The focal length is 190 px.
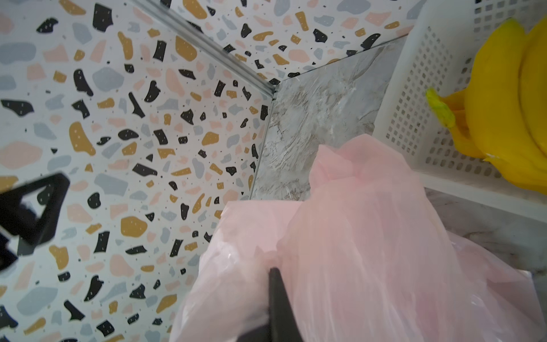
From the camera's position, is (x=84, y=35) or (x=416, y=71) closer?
(x=416, y=71)

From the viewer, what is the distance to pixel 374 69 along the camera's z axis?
42.5cm

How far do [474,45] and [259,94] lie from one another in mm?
573

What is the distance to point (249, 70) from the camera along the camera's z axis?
2.207ft

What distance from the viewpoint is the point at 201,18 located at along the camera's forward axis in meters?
0.511

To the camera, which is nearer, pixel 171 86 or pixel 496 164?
pixel 496 164

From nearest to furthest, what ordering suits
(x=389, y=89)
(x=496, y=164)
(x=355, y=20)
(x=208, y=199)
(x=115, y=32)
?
(x=496, y=164) < (x=389, y=89) < (x=355, y=20) < (x=115, y=32) < (x=208, y=199)

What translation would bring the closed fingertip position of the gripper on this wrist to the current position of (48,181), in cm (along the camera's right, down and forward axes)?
(-22.8, -3.9, 10.1)

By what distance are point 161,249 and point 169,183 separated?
187 mm

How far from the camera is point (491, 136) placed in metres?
0.196

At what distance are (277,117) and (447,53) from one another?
0.430 metres

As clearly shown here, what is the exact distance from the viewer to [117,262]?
0.514 m

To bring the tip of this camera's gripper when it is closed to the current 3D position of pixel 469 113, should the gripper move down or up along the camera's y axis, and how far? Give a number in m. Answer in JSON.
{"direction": "up", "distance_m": 0.109}

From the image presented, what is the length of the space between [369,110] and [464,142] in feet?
0.632

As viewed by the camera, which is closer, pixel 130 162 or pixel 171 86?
pixel 130 162

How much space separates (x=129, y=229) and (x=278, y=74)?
0.634m

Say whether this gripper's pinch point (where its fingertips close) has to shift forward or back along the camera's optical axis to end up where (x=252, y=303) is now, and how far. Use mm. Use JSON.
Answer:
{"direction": "back", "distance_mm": 23}

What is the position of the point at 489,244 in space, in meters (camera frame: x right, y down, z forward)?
(0.284, 0.090, 0.247)

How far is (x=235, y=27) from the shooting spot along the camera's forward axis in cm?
51.3

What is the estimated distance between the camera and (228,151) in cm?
68.1

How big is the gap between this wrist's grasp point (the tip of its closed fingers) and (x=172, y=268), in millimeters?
634

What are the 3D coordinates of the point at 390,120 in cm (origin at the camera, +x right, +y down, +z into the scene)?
(17.8, -6.7, 28.1)

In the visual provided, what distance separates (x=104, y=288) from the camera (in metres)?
0.501

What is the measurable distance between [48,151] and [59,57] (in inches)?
7.58

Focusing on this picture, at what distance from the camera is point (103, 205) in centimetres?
48.7

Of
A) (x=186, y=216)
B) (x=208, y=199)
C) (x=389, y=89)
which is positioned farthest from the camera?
(x=208, y=199)

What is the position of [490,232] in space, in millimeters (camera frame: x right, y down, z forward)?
(288, 76, 249)
